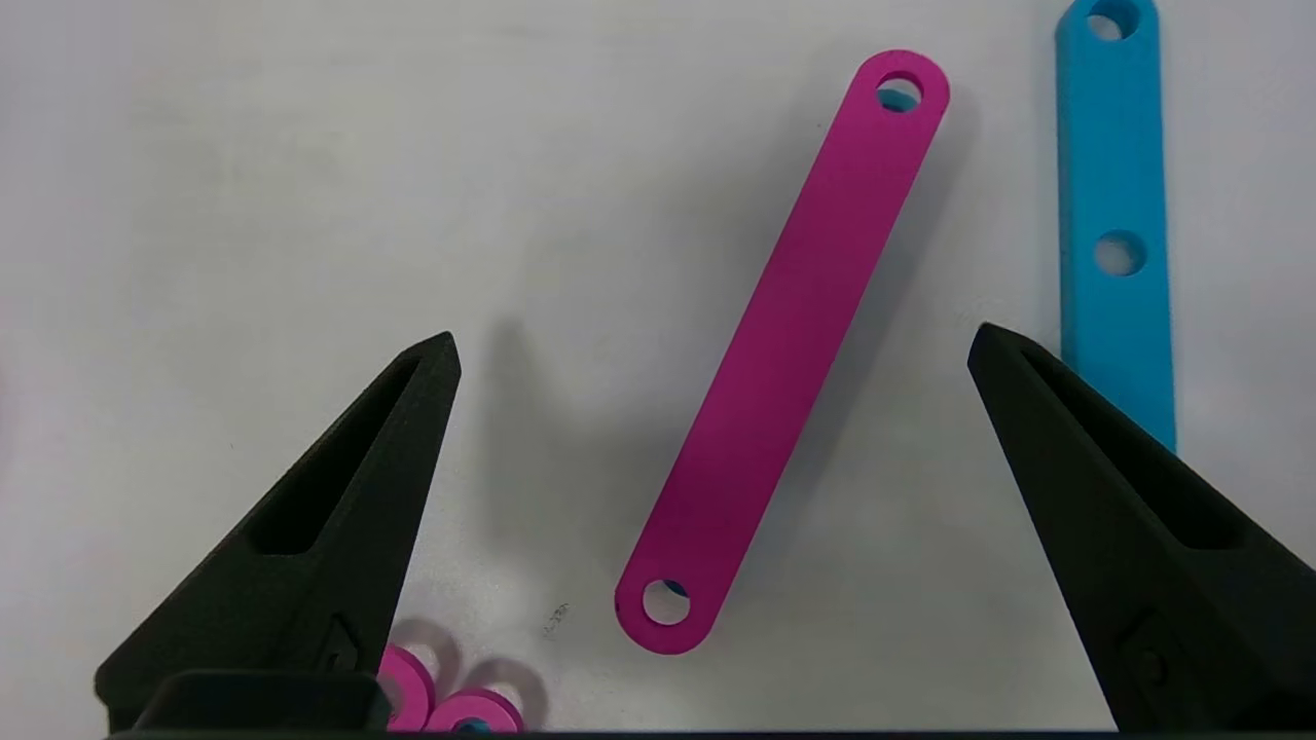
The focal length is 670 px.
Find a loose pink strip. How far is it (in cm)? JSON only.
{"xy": [784, 349], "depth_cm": 13.1}
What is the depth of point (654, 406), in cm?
14.5
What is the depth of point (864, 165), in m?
0.134
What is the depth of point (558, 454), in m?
0.145
